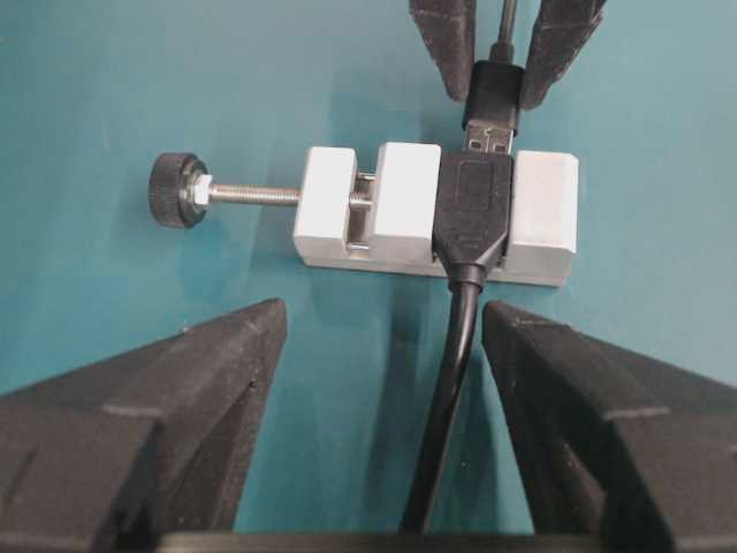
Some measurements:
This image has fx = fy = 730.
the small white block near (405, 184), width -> 1.5 centimetres
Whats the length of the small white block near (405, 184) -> 2.8 centimetres
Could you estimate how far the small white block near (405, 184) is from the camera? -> 17.1 centimetres
